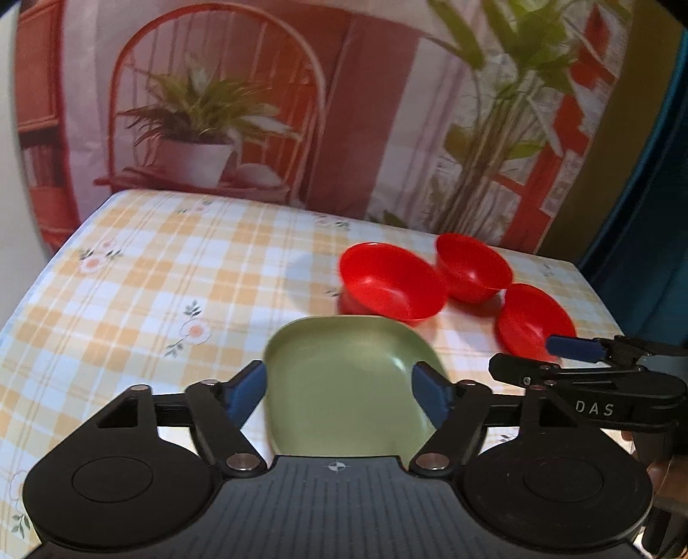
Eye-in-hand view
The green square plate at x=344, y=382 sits 24 cm from the camera.
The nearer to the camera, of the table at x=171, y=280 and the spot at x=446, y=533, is the spot at x=446, y=533.
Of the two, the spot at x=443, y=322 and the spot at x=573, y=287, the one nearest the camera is the spot at x=443, y=322.
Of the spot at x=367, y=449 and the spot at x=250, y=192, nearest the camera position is the spot at x=367, y=449.
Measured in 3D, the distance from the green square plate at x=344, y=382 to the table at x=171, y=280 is 20 cm.
